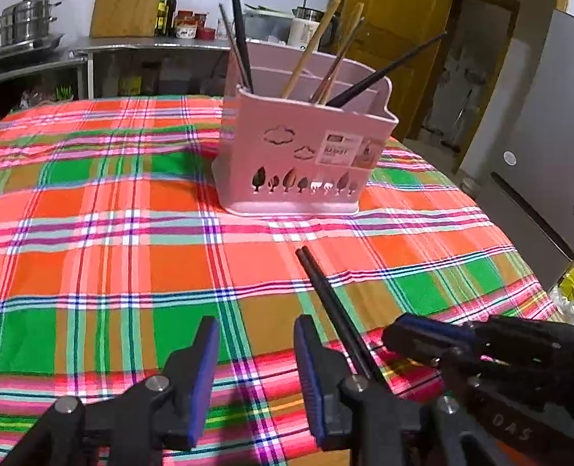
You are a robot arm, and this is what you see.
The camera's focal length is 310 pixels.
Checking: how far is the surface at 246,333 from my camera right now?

~184 mm.

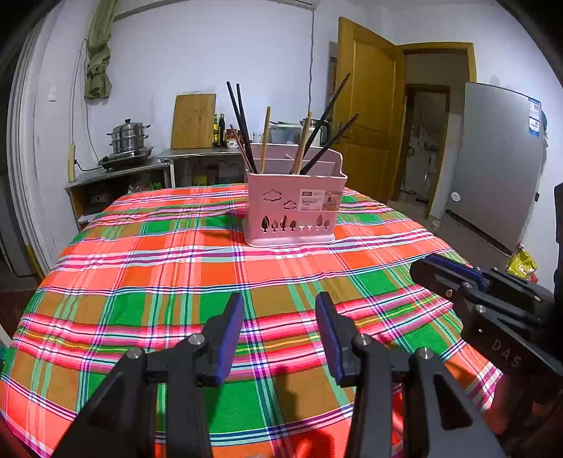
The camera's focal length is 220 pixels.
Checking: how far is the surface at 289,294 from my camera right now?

~237 mm.

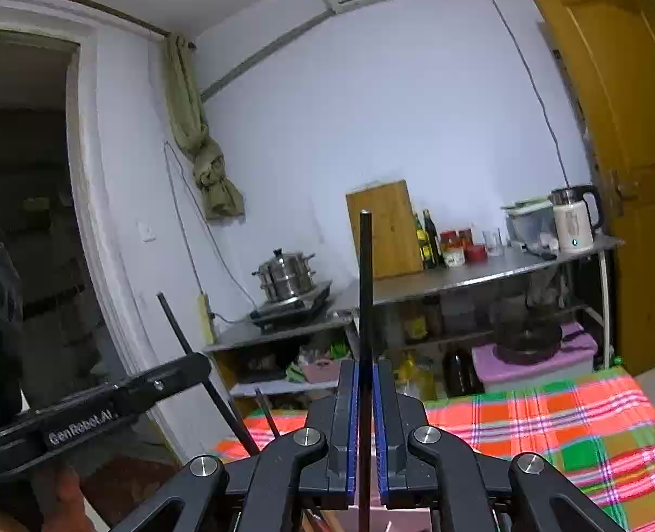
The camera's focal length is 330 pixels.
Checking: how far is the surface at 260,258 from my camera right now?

~1847 mm.

